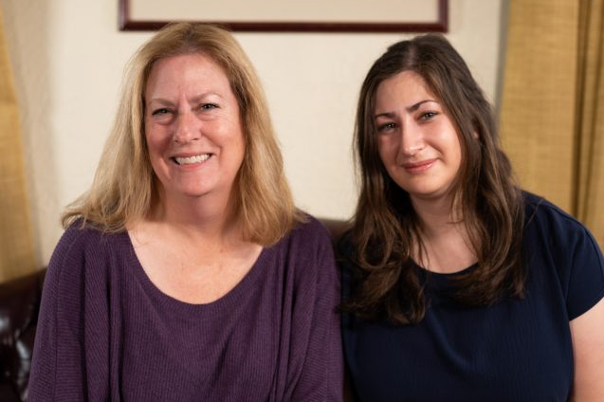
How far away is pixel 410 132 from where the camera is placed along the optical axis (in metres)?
1.58

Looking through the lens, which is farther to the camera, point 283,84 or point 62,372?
point 283,84

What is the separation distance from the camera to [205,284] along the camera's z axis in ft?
5.46

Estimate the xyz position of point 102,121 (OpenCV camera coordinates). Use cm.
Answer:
(-64, -25, 240)

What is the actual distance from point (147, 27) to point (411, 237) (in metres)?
1.13

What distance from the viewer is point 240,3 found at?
2.35 metres

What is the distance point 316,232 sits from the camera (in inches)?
70.0

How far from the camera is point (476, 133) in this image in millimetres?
1657

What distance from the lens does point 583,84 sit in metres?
2.36

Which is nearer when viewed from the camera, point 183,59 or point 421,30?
point 183,59

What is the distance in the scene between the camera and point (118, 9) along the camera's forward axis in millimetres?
2346

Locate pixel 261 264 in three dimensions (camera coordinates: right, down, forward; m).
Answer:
(-0.09, 0.14, 1.69)

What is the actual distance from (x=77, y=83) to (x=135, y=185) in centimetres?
83

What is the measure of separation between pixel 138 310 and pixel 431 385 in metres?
0.64

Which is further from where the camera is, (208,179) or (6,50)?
(6,50)

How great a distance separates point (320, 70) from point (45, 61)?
34.2 inches

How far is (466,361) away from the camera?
156 cm

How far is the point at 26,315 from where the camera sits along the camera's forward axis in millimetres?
2133

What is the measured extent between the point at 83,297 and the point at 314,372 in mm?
515

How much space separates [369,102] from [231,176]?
13.8 inches

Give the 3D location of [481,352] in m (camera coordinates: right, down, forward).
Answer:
(0.37, 0.31, 1.56)
